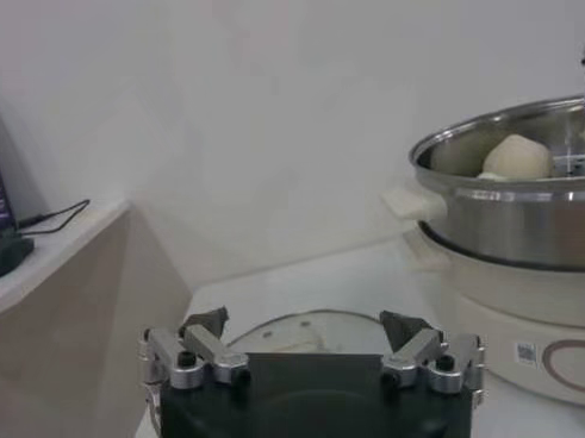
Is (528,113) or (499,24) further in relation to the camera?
(499,24)

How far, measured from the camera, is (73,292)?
0.762 metres

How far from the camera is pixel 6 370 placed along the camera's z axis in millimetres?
823

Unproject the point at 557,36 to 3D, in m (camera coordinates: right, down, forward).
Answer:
(0.406, -0.281, 0.599)

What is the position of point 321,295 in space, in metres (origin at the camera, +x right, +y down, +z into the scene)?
(0.045, 0.120, 0.615)

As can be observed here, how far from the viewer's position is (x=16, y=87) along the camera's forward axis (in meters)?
0.643

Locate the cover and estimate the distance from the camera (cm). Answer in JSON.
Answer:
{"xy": [266, 327], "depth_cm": 56.5}

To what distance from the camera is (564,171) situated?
1.542 ft

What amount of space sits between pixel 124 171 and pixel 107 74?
6.38 inches

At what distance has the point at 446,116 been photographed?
0.653 metres

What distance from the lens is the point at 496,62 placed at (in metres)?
0.621

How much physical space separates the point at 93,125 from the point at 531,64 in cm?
72.6

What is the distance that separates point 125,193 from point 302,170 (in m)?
0.319

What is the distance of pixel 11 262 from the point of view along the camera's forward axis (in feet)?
1.562

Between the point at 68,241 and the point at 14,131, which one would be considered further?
the point at 14,131

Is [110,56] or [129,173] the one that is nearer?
[110,56]

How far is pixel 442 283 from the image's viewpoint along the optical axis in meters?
0.422

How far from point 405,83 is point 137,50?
43.4 cm
